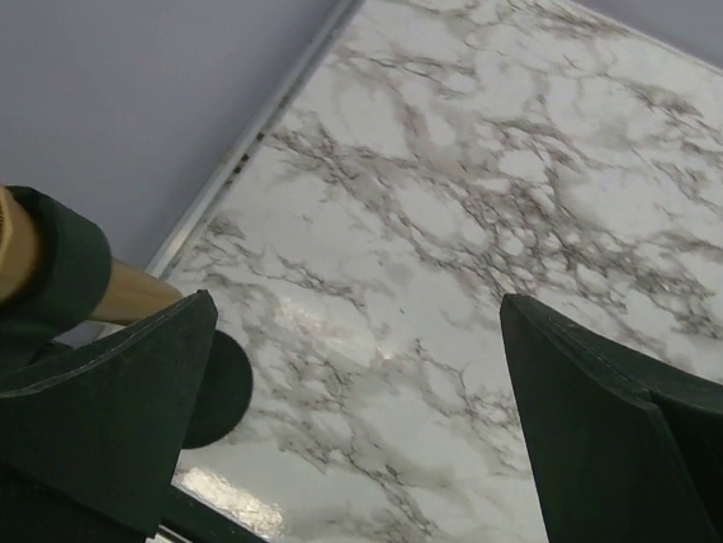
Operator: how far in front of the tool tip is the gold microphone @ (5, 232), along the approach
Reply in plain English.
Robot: In the pointing direction, the distance still to close between the jaws and the gold microphone @ (5, 232) is 11 mm.
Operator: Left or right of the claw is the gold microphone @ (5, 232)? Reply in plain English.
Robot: For alignment with the gold microphone @ (5, 232), the direction of travel is left.
